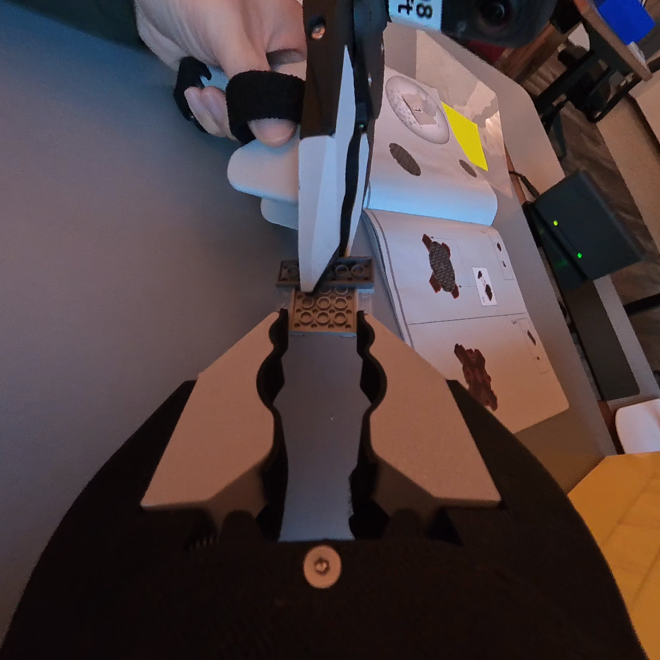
Using depth, how far is the open instruction booklet at (464, 310) from the dark box at (581, 226) in cm? Round it.
Answer: 25 cm
Pick the farther one: the dark box at (581, 226) or the surface at (5, 196).
Answer: the dark box at (581, 226)
How far is the surface at (104, 546) away from the yellow note at (464, 137) in cm? Round it.
Answer: 48 cm
